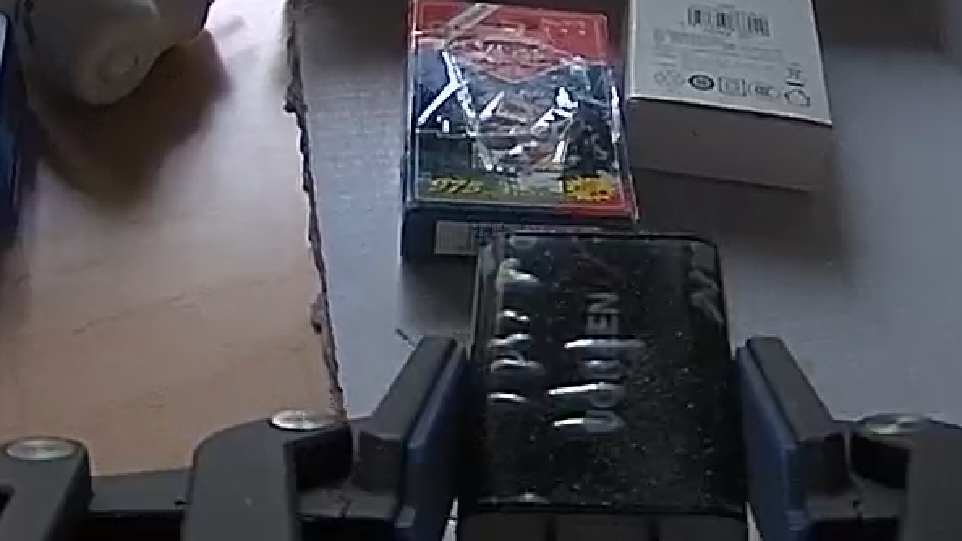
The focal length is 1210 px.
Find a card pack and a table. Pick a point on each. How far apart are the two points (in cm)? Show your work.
Card pack: at (510, 104), depth ≈ 32.6 cm
Table: at (89, 282), depth ≈ 27.8 cm
Gap in the image plane ≈ 11.1 cm
Depth gap = 32.6 - 27.8 = 4.8 cm
Total distance = √(gap in the image plane² + depth gap²) = √(11.1² + 4.8²) = 12.1 cm
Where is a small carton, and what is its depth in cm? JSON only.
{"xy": [721, 63], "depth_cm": 34.3}
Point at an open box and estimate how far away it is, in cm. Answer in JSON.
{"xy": [932, 266], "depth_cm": 33.2}
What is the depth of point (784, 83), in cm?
34.1
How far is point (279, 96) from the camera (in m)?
0.346
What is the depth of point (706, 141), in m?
0.334
